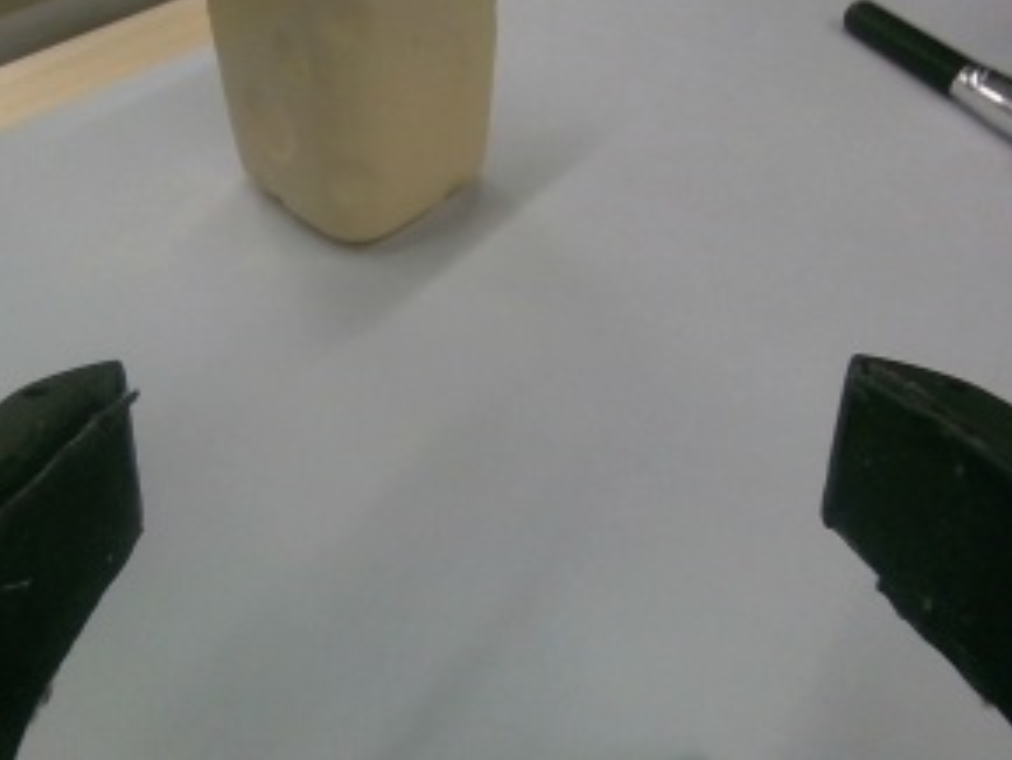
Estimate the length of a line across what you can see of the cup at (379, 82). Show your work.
Physical size ≈ 9.7 cm
Edges: (222, 82), (491, 82)
Apparent size = 491 − 222 = 269 px
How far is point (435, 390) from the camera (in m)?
0.244
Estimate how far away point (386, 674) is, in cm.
18.6
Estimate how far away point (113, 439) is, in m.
0.084
